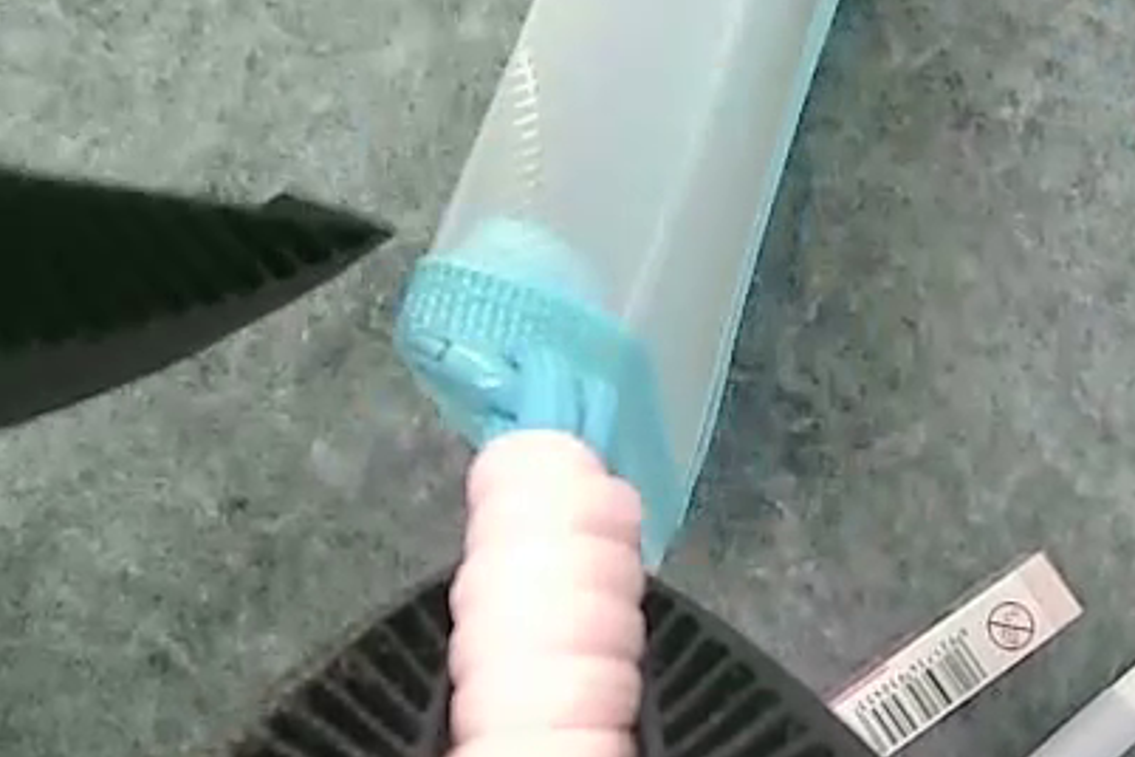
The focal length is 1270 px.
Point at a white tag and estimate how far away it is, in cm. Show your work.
Position in the image: (1023, 608)
Edges: (935, 626), (978, 689)
Span in pixels = √((978 − 935)² + (689 − 626)²) = 76 px
True span ≈ 1.6 cm
Depth = focal length × true span / span in pixels = 1270 × 1.6 / 76 = 26.7 cm
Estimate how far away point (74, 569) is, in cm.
26.3
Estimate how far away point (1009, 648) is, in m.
0.267
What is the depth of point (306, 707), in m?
0.109
